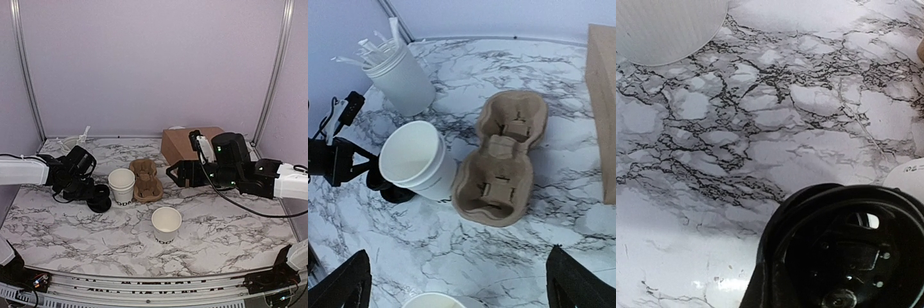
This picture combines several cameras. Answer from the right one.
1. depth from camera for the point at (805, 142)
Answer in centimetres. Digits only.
15.4
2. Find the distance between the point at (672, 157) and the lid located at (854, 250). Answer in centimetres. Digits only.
13.0
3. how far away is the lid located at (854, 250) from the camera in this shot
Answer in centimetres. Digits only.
9.5
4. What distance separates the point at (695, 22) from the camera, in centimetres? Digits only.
12.4
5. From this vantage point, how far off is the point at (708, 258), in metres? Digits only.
0.141
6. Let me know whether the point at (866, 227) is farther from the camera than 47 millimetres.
Yes
